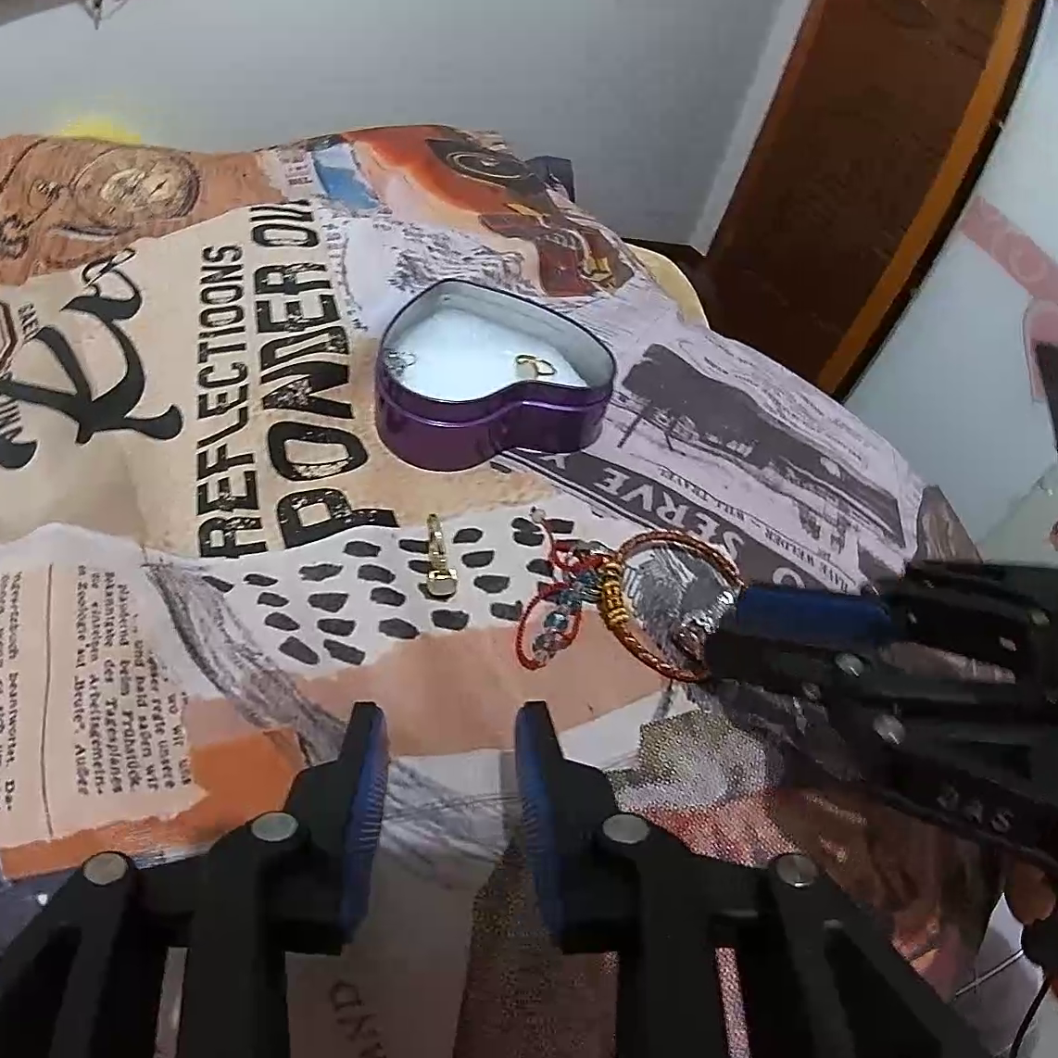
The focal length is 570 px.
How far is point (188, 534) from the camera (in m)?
0.18
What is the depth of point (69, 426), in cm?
18.1
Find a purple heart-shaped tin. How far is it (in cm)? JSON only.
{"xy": [490, 417], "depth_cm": 20.9}
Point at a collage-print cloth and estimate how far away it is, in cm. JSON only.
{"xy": [82, 630], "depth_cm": 12.5}
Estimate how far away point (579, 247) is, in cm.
41.1
